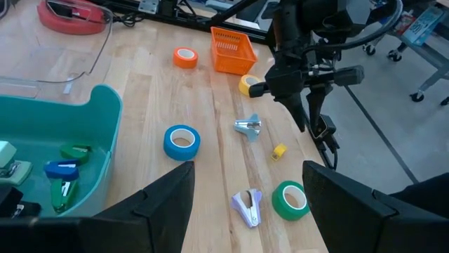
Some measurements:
To look directly at the teal bin located at (x=105, y=112), should a person sharing the camera's viewpoint turn left or right? Return JSON. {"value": "left"}
If the photo is trimmed a little at a time from the bottom, which of the blue tape or the purple remover located at (x=248, y=206) gets cut off first? Return JSON. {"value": "the purple remover"}
If I slice the image with a vertical cut through the gripper, which piece, right or left, would contain the blue tape? Return JSON. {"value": "left"}
